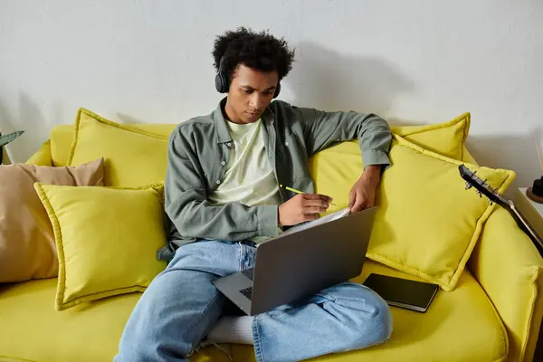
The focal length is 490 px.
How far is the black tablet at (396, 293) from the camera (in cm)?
141.4
